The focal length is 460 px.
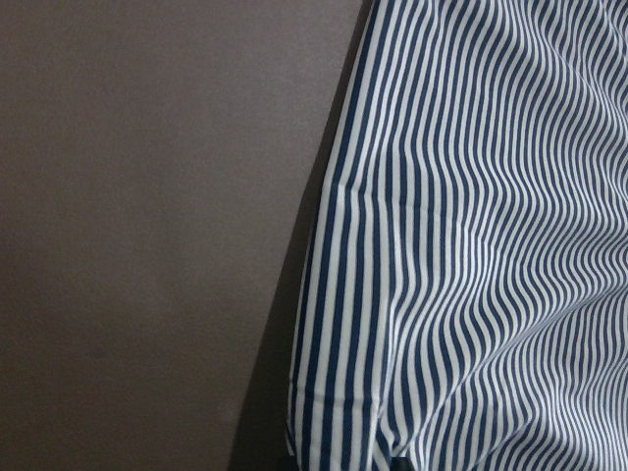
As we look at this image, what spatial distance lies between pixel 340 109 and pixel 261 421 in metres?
0.121

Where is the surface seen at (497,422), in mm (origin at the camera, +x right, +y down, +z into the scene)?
(77, 77, 191)

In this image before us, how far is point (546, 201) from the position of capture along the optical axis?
0.229 m

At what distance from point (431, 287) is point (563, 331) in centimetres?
10.3

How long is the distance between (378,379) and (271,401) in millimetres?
38

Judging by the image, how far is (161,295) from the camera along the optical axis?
14.2 centimetres

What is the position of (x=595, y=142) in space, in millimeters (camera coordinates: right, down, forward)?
(162, -55, 263)

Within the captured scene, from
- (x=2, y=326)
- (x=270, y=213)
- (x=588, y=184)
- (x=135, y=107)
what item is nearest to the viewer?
(x=2, y=326)

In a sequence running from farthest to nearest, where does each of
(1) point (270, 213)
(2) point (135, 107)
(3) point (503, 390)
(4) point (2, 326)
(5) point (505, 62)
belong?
(5) point (505, 62) > (3) point (503, 390) > (1) point (270, 213) > (2) point (135, 107) > (4) point (2, 326)

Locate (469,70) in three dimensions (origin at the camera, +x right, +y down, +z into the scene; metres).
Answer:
(0.074, -0.080, 0.218)

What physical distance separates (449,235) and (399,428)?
0.078m

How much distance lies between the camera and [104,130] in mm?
138

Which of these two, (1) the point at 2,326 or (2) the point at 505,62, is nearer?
(1) the point at 2,326

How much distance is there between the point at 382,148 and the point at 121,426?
13.5cm

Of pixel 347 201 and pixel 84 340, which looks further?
pixel 347 201

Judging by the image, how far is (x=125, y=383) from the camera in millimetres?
135

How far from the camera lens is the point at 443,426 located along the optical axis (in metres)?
0.180

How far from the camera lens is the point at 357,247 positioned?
0.165 meters

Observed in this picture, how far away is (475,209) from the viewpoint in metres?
0.200

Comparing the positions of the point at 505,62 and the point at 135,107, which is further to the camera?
the point at 505,62

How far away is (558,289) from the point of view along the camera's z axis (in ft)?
0.751

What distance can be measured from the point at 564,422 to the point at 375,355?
0.426 feet

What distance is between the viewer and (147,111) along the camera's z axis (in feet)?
0.476
